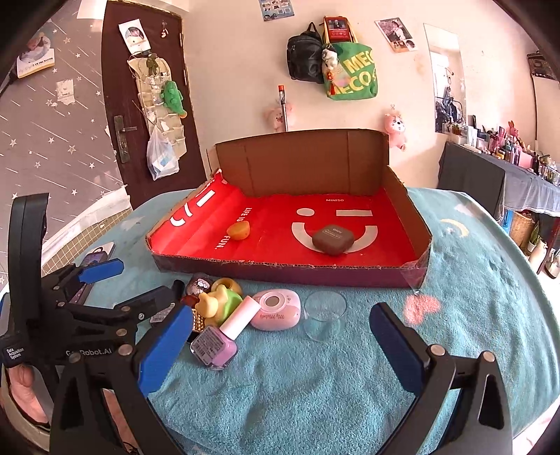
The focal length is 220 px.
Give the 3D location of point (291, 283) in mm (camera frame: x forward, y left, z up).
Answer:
(244, -12, -46)

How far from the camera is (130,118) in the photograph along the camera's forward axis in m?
0.77

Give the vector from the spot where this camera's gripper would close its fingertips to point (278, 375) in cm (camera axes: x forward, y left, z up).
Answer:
(2.7, 0.3, -7.5)

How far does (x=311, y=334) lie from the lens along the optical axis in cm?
18.7

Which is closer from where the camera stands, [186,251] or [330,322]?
[330,322]

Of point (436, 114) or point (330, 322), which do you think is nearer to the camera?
point (330, 322)

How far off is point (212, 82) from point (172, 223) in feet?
4.66

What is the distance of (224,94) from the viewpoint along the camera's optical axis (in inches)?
47.16

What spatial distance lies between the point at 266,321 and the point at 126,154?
111.6 cm

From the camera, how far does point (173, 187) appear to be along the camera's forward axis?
1208 millimetres

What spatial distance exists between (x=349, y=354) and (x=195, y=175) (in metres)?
1.57

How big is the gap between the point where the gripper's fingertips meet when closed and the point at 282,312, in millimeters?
64

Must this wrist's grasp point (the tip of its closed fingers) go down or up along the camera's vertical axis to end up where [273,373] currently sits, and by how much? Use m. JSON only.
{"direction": "down", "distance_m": 0.074}

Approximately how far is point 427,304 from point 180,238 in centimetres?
35.5

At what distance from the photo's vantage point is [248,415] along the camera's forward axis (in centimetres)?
12.8

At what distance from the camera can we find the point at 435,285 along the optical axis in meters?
0.20

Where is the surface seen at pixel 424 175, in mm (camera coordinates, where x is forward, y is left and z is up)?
(1251, -1042, 492)

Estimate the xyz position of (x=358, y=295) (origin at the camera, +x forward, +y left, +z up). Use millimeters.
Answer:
(216, -84, -57)

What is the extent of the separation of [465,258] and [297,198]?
0.33 m

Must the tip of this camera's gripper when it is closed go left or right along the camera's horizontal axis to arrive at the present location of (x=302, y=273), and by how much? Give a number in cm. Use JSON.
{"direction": "right", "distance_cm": 2.1}

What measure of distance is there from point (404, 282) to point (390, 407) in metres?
0.13

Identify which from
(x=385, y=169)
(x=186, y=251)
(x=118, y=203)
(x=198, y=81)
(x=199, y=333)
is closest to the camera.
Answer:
(x=199, y=333)

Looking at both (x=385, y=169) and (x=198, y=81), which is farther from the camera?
(x=198, y=81)

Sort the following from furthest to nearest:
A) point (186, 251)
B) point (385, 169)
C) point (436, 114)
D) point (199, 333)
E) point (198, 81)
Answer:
point (198, 81), point (436, 114), point (385, 169), point (186, 251), point (199, 333)

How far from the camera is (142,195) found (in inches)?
37.69

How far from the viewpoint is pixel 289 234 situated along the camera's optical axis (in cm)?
32.5

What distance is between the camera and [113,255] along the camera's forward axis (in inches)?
13.98
